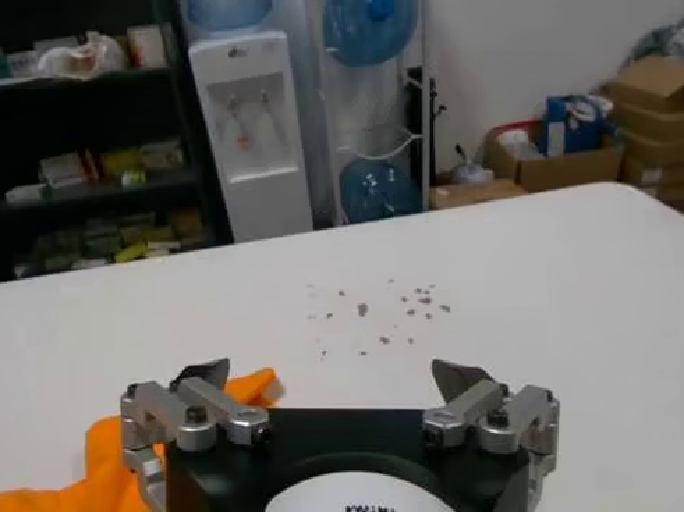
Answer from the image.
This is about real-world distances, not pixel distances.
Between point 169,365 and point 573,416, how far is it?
A string stretched from point 573,416 to point 169,365 would measure 293 mm.
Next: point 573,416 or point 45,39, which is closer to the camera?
Comparing how far point 573,416 and point 45,39 are from the camera, the nearer is point 573,416.
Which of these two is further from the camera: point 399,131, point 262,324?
Given point 399,131 and point 262,324, the farther one from the lens is point 399,131.
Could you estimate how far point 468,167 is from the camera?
The camera sees point 468,167 at a depth of 1856 mm.
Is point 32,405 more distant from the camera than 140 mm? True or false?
True.
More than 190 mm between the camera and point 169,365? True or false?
True.
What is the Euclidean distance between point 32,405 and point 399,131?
Point 32,405 and point 399,131 are 1746 mm apart.
